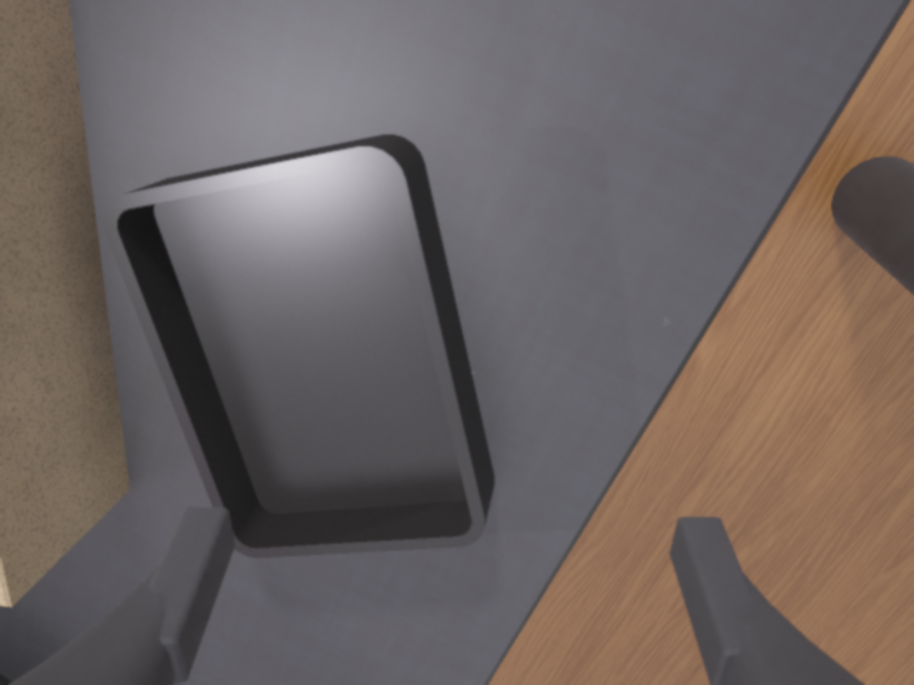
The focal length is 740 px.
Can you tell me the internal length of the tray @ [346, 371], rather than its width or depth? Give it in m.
0.098

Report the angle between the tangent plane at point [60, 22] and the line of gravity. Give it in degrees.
0

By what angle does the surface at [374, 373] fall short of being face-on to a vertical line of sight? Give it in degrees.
0

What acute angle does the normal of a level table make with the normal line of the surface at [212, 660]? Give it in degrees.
0

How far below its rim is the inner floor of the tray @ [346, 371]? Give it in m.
0.016

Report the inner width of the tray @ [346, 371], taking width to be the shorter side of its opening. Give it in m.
0.069

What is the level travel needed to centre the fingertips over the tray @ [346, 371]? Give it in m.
0.051

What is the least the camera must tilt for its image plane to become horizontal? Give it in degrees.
26

